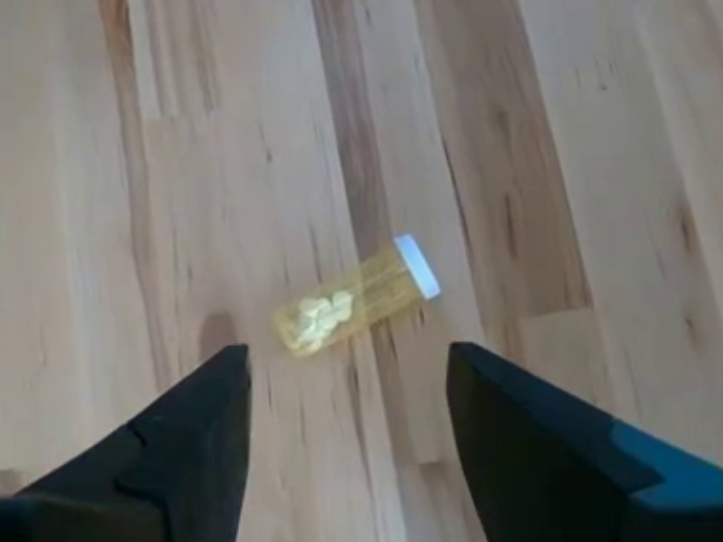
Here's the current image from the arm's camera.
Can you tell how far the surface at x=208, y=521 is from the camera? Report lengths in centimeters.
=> 7.3
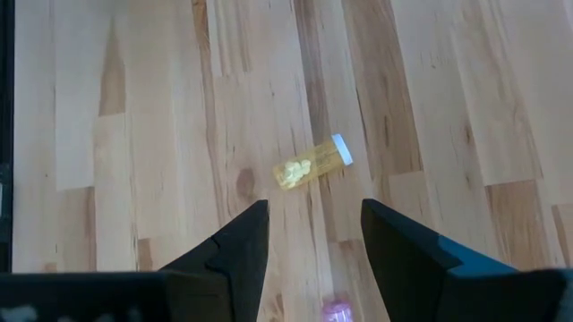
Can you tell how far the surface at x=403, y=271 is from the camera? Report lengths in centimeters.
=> 7.5
